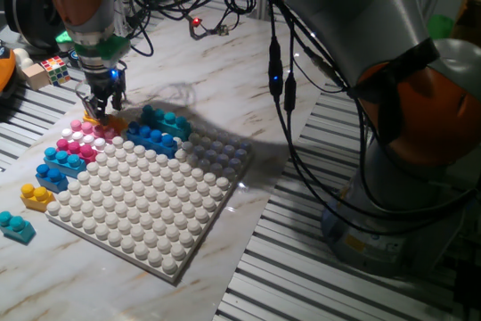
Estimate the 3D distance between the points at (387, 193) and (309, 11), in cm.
32.0
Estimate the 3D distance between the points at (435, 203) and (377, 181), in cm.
8.8
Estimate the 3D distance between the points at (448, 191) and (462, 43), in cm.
22.6
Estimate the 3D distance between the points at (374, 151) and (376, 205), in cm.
9.0
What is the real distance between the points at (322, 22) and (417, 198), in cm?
31.9
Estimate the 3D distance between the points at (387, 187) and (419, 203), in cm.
5.1
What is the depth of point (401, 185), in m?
0.643
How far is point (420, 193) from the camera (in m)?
0.634
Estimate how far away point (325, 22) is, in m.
0.509
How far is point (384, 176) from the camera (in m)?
0.657
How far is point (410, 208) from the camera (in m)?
0.636
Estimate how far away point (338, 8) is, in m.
0.487
